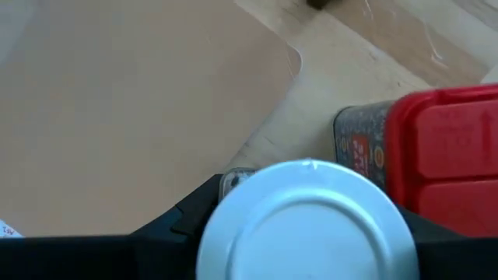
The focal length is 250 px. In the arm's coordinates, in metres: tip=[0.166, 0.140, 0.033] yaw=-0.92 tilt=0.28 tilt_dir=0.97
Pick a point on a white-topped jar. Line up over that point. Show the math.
White-topped jar: at (310, 220)
Spot straight below the gripper: (278, 184)
Gap right in the picture ≈ 0.006 m
Gap up in the picture ≈ 0.007 m (measured in the arm's xy plane; from this camera angle, the point appears below the landing spot)
Picture right, in the arm's axes = (cos(yaw), sin(yaw)) = (cos(-0.92), sin(-0.92)) = (0.606, -0.796)
Picture up, in the arm's axes = (-sin(yaw), cos(yaw)) = (0.796, 0.606)
Move = gap right × picture right + gap up × picture up = 0.006 × (0.606, -0.796) + 0.007 × (0.796, 0.606) = (0.009, -0.001) m
Goal = tip + move = (0.166, 0.140) + (0.009, -0.001) = (0.175, 0.139) m
Length of the move = √(0.009² + (-0.001)²) = 0.009 m
Lined up to begin with (within 0.02 m)? 0.009 < 0.02, so yes
